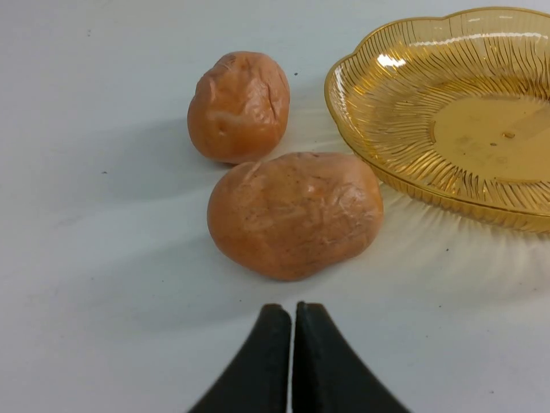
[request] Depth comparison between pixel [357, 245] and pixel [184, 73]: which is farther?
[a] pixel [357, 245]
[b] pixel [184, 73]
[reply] b
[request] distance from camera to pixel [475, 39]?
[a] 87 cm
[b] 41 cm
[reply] b
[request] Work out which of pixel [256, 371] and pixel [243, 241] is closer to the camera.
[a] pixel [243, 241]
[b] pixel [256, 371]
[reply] b
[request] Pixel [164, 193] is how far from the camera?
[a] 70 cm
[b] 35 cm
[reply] b
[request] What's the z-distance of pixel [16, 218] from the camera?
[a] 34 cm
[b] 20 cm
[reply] a
